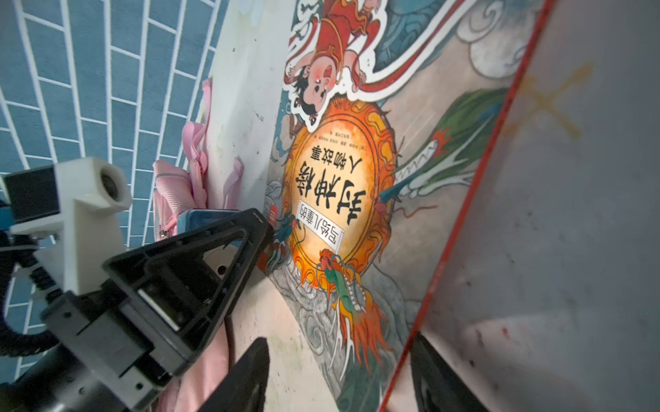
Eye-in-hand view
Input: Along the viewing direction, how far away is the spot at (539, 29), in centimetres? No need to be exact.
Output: 8 cm
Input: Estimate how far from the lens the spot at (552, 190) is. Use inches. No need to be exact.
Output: 3 in
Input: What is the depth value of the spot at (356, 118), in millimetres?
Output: 137 mm
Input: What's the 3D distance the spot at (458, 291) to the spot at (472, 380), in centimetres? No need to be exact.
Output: 3 cm
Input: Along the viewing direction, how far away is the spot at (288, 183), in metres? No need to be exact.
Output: 0.19 m
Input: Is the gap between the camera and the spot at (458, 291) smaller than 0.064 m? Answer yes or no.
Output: no
